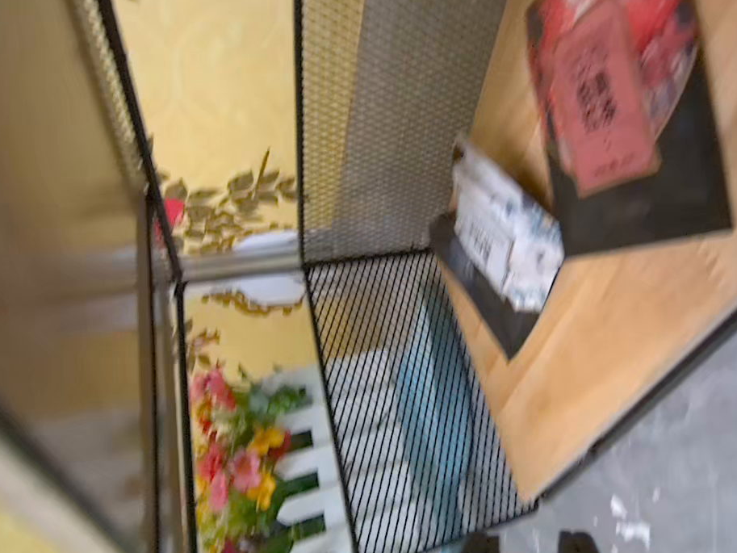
Q: Say the depth of the spot at pixel (492, 58).
A) 239mm
B) 110mm
A: A
Q: From this vantage point, how far off is the spot at pixel (27, 450)?
A) 167mm
B) 110mm
A: B
Q: Give me the range from the camera to the spot at pixel (287, 328).
A) 1742mm
B) 573mm
C) 1203mm
D) 830mm
A: D
Q: In three-dimensional space, how far apart are the spot at pixel (455, 182) and the spot at pixel (716, 1)?
A) 229mm
B) 143mm
C) 89mm
D) 366mm
A: B
Q: Which one is more in the foreground, the spot at pixel (716, 1) or the spot at pixel (455, 182)?
A) the spot at pixel (455, 182)
B) the spot at pixel (716, 1)
A: B
Q: Please compute the straight-line distance between the spot at pixel (281, 498) and the spot at pixel (492, 58).
A) 646mm
B) 424mm
A: B
